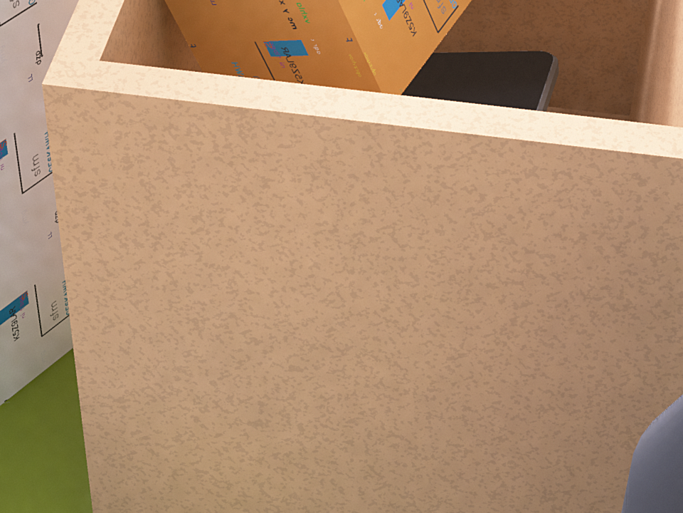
- further back: pixel (187, 315) or pixel (25, 303): Pixel (25, 303).
- further back: pixel (20, 283) or pixel (554, 241): Pixel (20, 283).
- distance from camera to pixel (662, 371): 57.6cm.
- pixel (226, 367) range from camera: 60.7cm.
